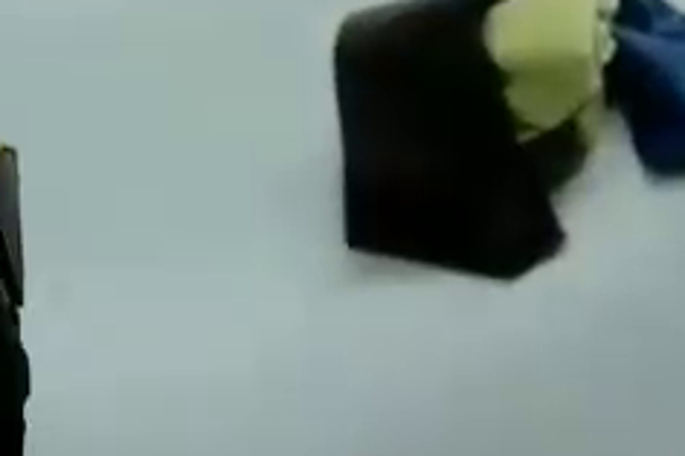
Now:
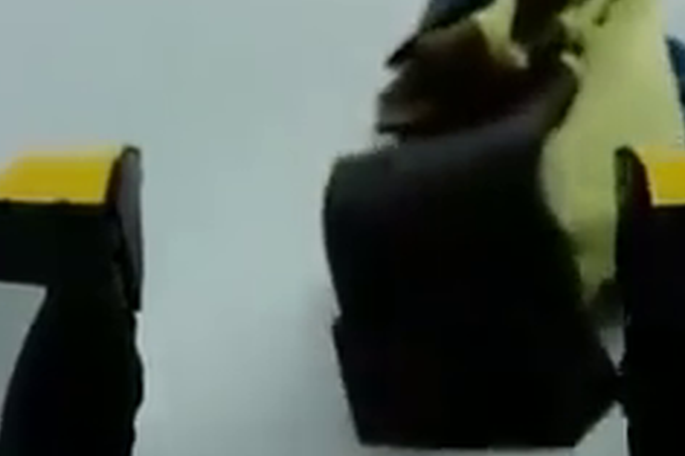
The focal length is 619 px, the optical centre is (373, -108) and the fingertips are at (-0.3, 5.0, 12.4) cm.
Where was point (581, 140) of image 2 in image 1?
[523, 9]
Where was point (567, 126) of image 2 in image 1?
[509, 3]
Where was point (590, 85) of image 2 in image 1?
out of view
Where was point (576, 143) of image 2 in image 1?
[513, 14]
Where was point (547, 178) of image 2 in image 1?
[487, 31]
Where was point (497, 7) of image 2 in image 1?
out of view
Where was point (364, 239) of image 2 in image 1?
[353, 73]
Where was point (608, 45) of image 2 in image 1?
out of view
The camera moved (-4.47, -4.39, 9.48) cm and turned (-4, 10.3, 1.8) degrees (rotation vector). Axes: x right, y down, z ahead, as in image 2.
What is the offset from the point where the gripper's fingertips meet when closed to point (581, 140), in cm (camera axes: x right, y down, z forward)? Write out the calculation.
Match in image 1: (523, 9)
Lens distortion: too large to triangulate
Estimated depth: about 16.5 cm
Right of the camera: about 6.2 cm
Down from the camera: about 7.3 cm
From the fingertips = (right, down, depth) - fingertips = (6.2, 7.3, 16.5) - (-0.3, 5.0, 12.4) = (6.5, 2.3, 4.1) cm
Would the fingertips close on that exact spot? no
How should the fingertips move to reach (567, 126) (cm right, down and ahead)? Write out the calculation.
Match in image 1: (509, 3)
Lens distortion: too large to triangulate
Estimated depth: about 17.1 cm
Right of the camera: about 5.9 cm
Down from the camera: about 7.1 cm
From the fingertips = (right, down, depth) - fingertips = (5.9, 7.1, 17.1) - (-0.3, 5.0, 12.4) = (6.2, 2.1, 4.7) cm
Would the fingertips close on that exact spot? no
